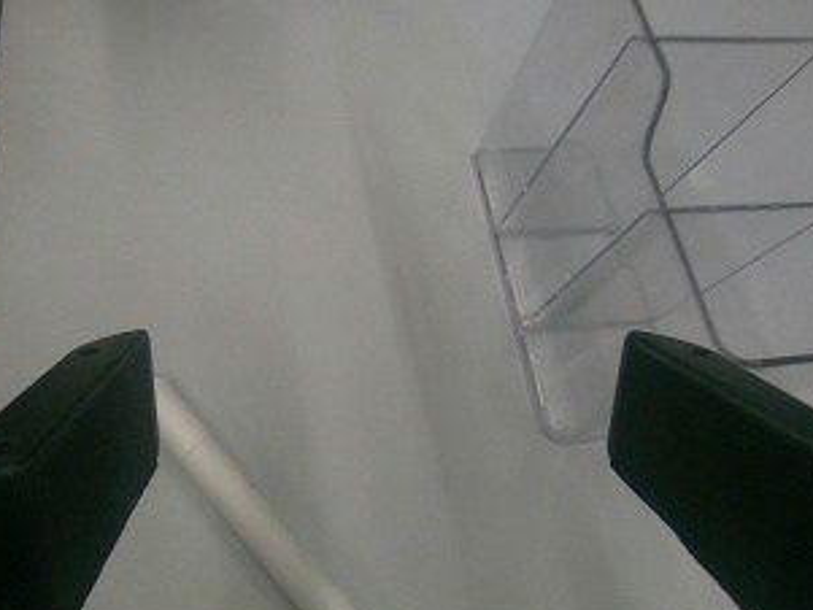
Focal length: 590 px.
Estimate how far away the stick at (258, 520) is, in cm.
17.8
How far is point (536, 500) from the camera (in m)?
0.198
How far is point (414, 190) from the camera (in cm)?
24.2
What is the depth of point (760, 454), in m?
0.070
